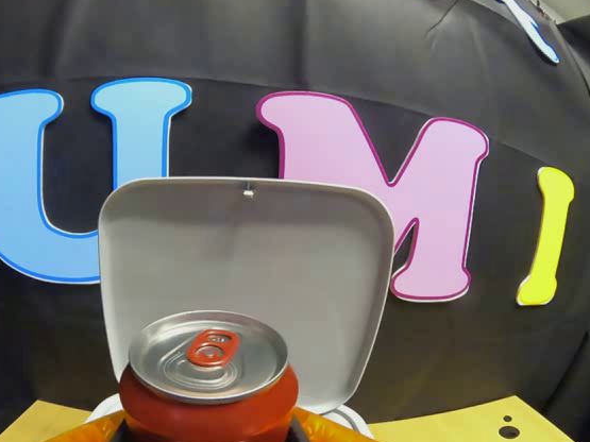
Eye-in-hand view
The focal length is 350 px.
How much further away from here is the point at (469, 146) than the point at (215, 282)? Give it in cm. Number only.
26.5
Tell me the distance between the camera and the point at (0, 410). Give it in cm. Number only.
36.9
Need to know how much deeper the point at (103, 361) is than the point at (287, 423). Give it in cm. Number only.
31.4
Checking: how far is the point at (417, 239) from my camera right now? Give it in cm. Number only.
47.3
